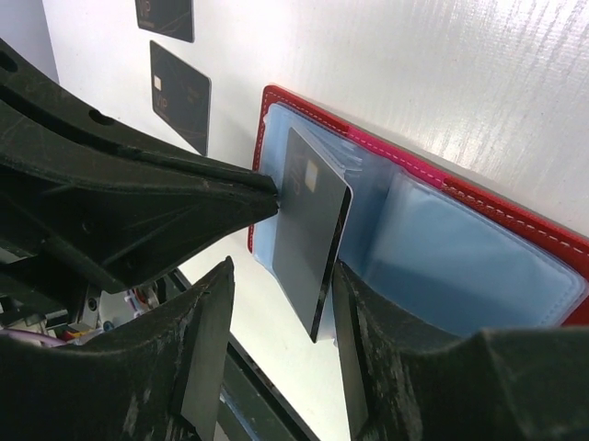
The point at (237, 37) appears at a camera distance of 7 inches.
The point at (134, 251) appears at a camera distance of 7 inches.
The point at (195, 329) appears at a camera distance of 4 inches.
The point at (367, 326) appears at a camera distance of 3 inches.
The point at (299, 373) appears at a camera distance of 9 inches.
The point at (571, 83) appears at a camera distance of 4 inches.
